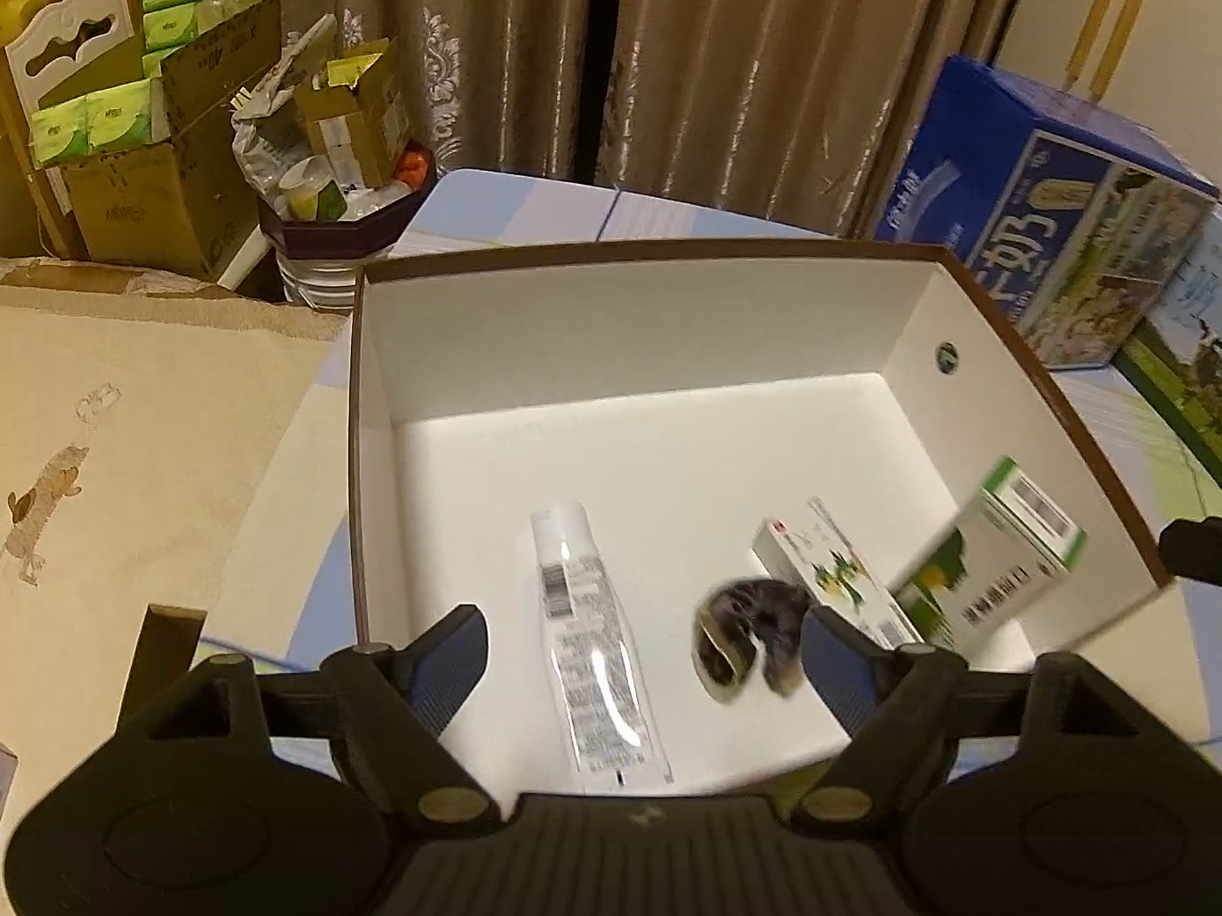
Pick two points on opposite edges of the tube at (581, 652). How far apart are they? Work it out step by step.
Physical span ≈ 3.9 cm
Endpoints: (550, 662), (630, 638)
Span in pixels = √((630 - 550)² + (662 - 638)²) = 84 px
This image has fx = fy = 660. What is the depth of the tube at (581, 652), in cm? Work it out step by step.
Depth = focal length · physical span / span in pixels = 660 · 3.9 / 84 = 30.6 cm
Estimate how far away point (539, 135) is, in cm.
137.9
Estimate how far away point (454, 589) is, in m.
0.313
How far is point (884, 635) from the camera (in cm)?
30.1
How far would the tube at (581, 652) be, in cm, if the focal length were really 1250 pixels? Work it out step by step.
Depth = focal length · physical span / span in pixels = 1250 · 3.9 / 84 = 58.0 cm
